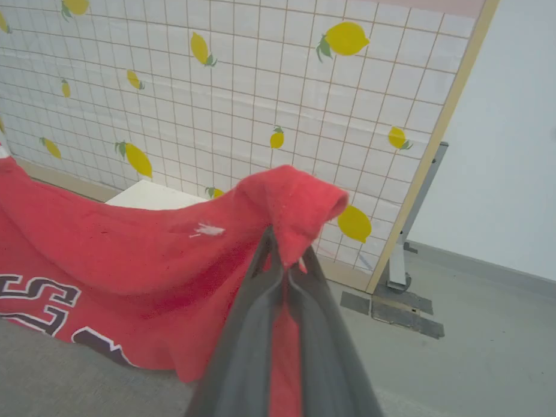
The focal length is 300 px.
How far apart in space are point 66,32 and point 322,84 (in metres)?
0.61

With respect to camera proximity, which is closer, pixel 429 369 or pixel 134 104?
pixel 429 369

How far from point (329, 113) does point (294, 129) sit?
0.08 metres

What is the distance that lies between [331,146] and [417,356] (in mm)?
489

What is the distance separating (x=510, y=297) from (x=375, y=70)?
717mm

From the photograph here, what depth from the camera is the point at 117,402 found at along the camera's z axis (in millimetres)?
200

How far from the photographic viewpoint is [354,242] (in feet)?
2.28

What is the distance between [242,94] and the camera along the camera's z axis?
60.5cm

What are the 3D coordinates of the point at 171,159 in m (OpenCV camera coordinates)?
(-0.269, -0.125, 0.756)

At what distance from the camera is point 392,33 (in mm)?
470

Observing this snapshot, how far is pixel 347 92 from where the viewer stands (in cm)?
53.6

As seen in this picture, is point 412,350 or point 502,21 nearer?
point 502,21

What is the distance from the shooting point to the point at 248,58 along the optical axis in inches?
22.17

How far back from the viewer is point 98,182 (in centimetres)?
90.7

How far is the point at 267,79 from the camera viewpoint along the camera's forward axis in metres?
0.57

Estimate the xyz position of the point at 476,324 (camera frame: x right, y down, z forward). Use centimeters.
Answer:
(48.3, 28.3, 71.7)

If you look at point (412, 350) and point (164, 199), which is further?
point (164, 199)
